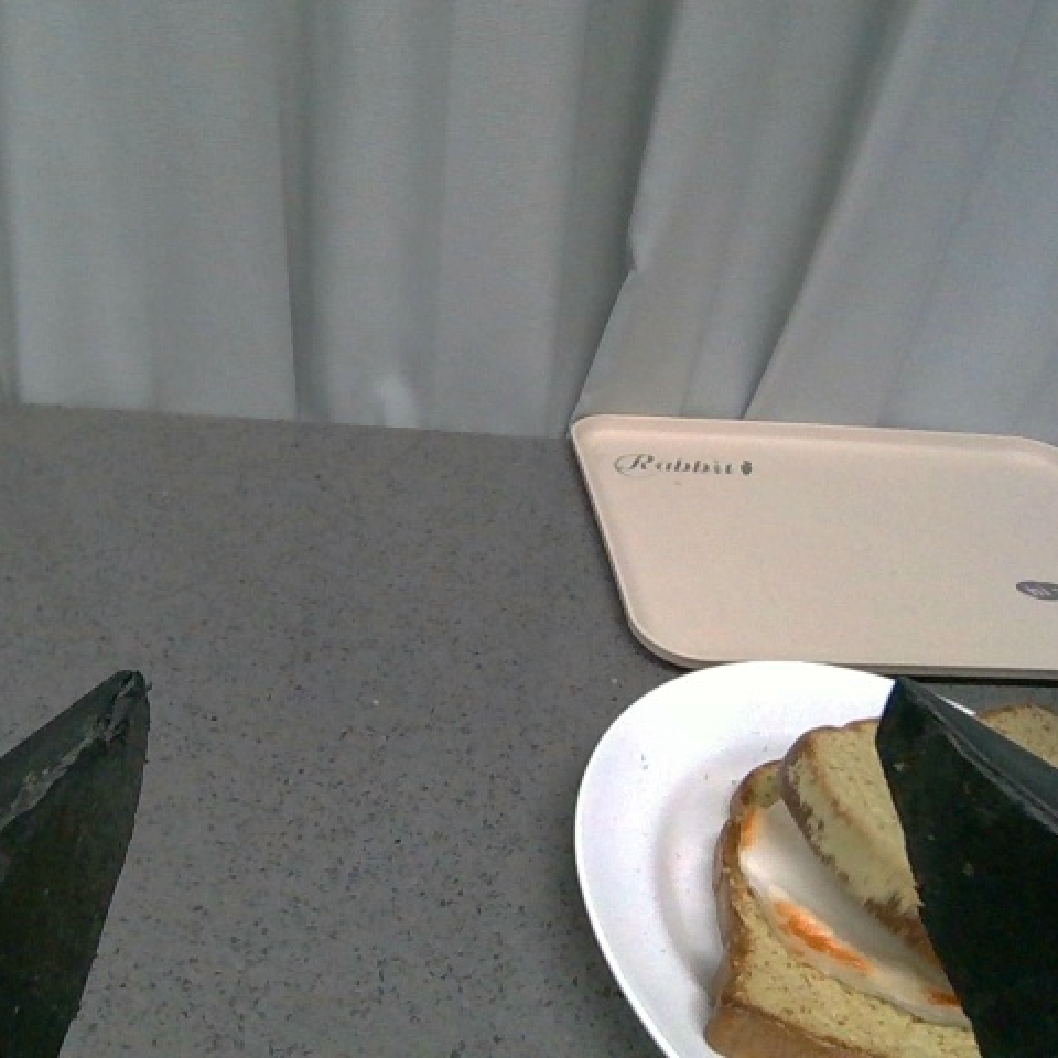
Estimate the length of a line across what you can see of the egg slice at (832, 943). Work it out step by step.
Physical span ≈ 2.5 cm
Edges: (811, 964), (867, 911)
Span in the image = √((867 − 811)² + (964 − 911)²) = 77 px
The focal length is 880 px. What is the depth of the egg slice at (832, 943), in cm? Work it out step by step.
Distance = focal length × physical span / span in the image = 880 × 2.5 / 77 = 28.6 cm
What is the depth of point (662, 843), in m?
0.343
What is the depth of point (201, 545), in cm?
51.8
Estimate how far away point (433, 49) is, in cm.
51.4
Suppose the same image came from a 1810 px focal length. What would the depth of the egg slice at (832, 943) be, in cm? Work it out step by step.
Distance = focal length × physical span / span in the image = 1810 × 2.5 / 77 = 58.8 cm
